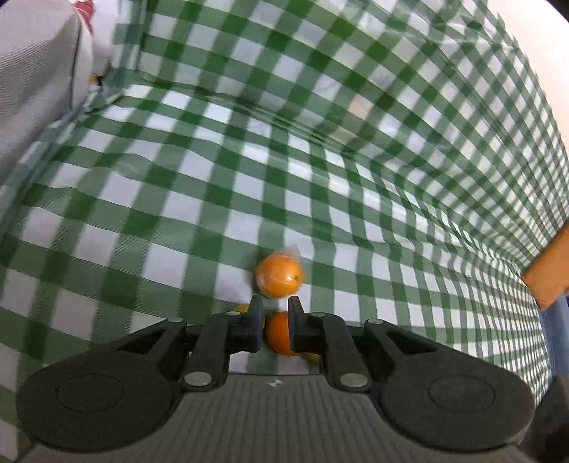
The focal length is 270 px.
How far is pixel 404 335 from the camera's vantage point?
81mm

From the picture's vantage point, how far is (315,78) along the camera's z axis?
1.032ft

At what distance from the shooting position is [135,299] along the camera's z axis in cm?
17.3

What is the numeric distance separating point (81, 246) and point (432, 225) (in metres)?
0.517

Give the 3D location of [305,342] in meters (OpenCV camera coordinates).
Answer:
(0.011, 0.041, 0.096)

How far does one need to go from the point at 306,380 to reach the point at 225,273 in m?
0.171

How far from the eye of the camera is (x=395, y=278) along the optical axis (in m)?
0.323

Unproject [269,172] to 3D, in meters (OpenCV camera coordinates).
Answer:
(-0.011, -0.077, 0.310)

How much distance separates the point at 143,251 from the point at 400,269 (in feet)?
1.029

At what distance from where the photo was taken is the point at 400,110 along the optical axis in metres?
0.350

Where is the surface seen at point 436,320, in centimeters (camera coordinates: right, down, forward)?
(23.4, 12.2, 32.5)

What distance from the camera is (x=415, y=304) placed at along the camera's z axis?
318 millimetres

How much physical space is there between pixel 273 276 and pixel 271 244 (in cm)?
5.3

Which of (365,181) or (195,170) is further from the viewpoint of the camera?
(365,181)

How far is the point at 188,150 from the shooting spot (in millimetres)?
266

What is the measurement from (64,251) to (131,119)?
0.586ft

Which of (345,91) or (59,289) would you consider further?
(345,91)

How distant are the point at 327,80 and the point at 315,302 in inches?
11.47

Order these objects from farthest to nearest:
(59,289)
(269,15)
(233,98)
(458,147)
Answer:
(458,147)
(233,98)
(269,15)
(59,289)

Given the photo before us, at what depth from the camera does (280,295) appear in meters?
0.217

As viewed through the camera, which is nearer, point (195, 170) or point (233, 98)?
point (195, 170)

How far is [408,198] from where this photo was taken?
0.445 m

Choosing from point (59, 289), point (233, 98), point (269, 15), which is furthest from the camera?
point (233, 98)
